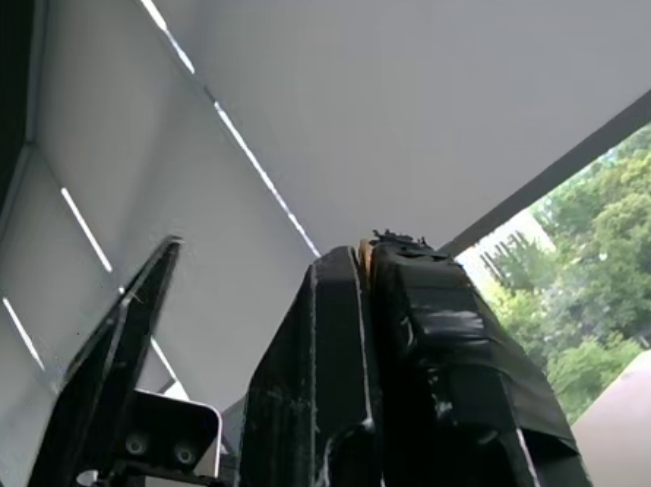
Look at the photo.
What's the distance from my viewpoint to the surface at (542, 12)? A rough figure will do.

805 mm

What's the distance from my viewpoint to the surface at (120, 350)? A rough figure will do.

123 mm

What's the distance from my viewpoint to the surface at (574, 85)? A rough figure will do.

804 mm

